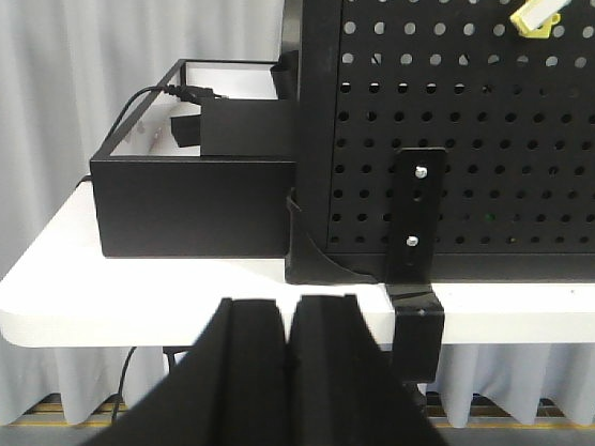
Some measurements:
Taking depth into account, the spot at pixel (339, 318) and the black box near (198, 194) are 10.2 in apart.
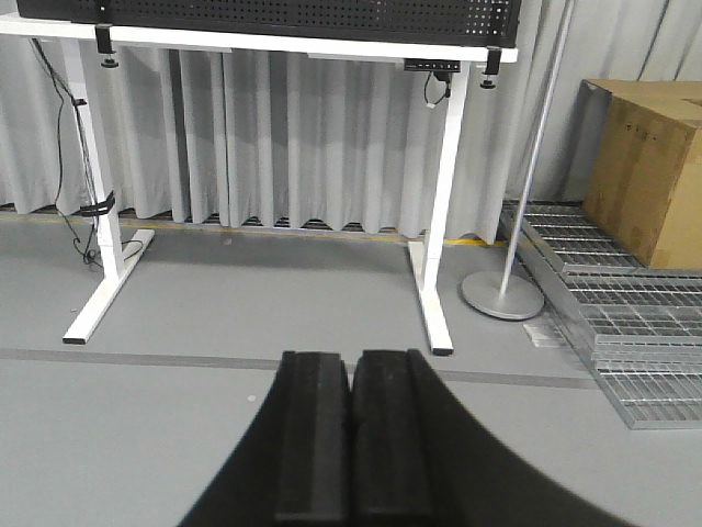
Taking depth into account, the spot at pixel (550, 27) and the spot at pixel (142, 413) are 70.4 in apart.
